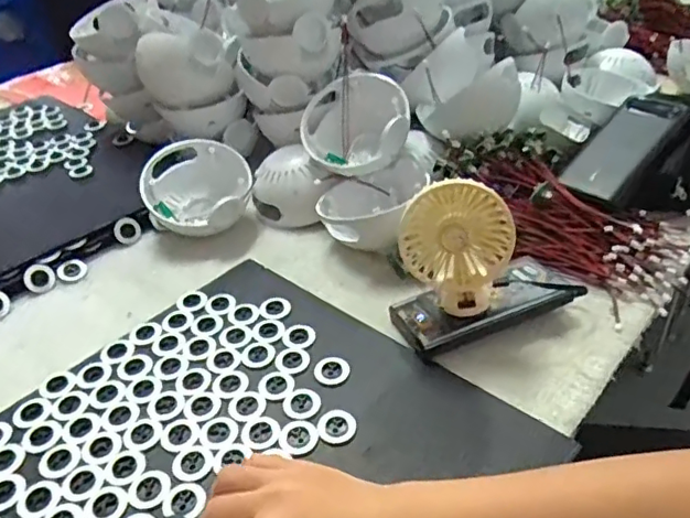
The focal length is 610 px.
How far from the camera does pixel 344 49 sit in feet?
2.418

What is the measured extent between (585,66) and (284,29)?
461 mm

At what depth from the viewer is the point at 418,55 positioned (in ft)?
2.328

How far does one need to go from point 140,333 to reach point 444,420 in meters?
0.277

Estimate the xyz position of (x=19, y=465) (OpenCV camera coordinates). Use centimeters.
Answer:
(-23.5, 14.9, 44.2)

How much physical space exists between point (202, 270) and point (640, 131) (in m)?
0.510

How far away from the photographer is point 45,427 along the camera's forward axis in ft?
1.533

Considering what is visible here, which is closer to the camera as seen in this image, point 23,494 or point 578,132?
point 23,494

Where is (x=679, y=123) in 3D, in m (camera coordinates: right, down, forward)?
(0.376, -0.152, 0.691)

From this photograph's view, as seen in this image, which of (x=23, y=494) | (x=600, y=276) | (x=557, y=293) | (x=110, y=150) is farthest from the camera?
(x=110, y=150)

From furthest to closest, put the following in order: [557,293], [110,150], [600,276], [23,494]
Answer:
1. [110,150]
2. [600,276]
3. [557,293]
4. [23,494]

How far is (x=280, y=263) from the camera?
0.627m

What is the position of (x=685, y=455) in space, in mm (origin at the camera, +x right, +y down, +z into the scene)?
(197, 114, 357)

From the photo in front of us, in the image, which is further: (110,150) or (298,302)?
(110,150)

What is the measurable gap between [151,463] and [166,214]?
296 mm

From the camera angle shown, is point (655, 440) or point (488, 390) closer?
point (488, 390)

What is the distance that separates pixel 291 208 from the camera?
0.673 meters

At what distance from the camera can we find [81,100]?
3.425 feet

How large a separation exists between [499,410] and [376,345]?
0.384 feet

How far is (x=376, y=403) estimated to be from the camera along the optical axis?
0.472m

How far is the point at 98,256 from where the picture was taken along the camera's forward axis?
65.1 cm

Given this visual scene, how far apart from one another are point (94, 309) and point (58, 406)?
13.1 centimetres

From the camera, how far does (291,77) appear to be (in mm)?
677
